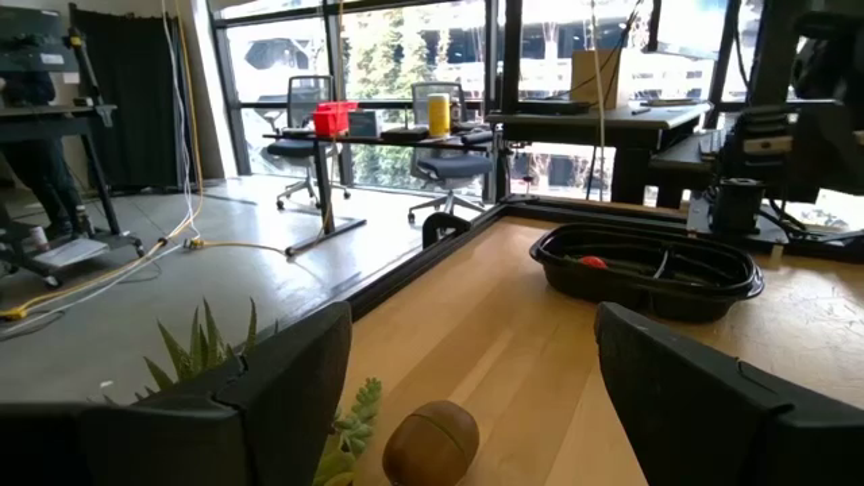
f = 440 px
Operator: Relative to the gripper's current aim, how far over and up or down is the brown fruit, in centimeters? Use signs: + is right and up.
Robot: [-1.4, -14.5]
Operator: gripper pushed 6.8 centimeters where it points... still short of the brown fruit? Yes or no?
Robot: Yes.
